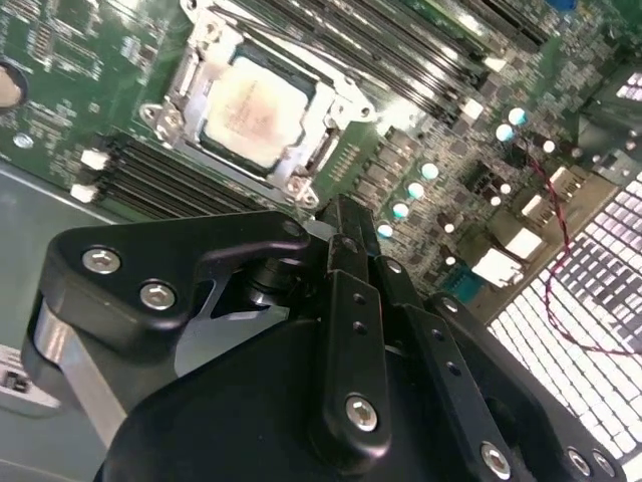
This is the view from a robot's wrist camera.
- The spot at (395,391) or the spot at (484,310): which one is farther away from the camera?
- Between the spot at (395,391) and the spot at (484,310), the greater distance from the camera belongs to the spot at (484,310).
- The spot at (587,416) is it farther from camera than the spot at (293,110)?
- no
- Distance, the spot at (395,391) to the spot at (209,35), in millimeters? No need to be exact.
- The distance separating the spot at (395,391) and the spot at (209,35) is roughly 174 millimetres.
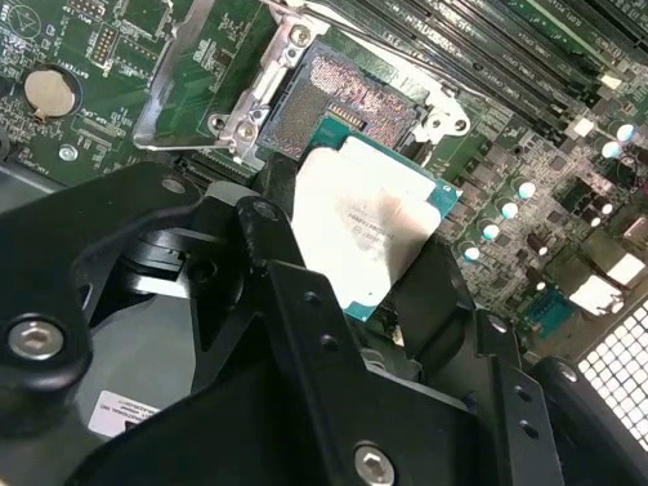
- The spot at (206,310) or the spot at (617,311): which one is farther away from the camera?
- Between the spot at (206,310) and the spot at (617,311), the greater distance from the camera belongs to the spot at (617,311).
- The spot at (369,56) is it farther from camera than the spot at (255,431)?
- yes
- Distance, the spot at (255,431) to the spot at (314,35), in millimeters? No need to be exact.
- The distance separating the spot at (255,431) and the spot at (314,35) is roughly 179 millimetres.
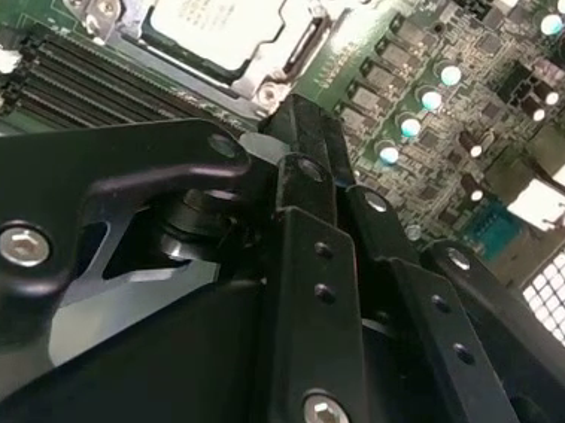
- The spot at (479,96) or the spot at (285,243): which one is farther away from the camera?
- Between the spot at (479,96) and the spot at (285,243), the greater distance from the camera belongs to the spot at (479,96).
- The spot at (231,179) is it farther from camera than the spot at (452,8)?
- no
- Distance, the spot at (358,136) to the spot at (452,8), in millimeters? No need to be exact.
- The distance separating the spot at (358,136) and the spot at (452,8) is roughly 64 millimetres.
